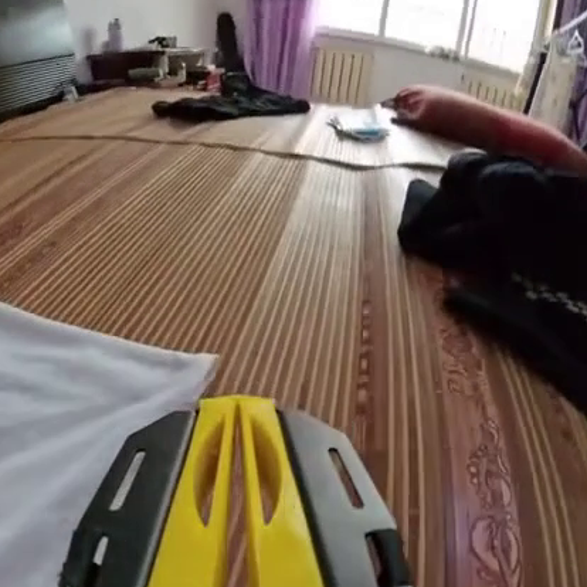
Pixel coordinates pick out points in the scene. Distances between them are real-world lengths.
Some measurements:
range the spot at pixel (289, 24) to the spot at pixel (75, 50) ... 9.6ft
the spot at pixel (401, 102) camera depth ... 5.8ft
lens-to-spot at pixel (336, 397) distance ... 1.4ft
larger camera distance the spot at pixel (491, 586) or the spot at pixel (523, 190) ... The spot at pixel (523, 190)
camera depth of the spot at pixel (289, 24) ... 14.5ft
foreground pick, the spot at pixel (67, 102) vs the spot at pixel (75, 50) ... The spot at pixel (67, 102)
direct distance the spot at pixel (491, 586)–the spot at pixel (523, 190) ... 1.9ft
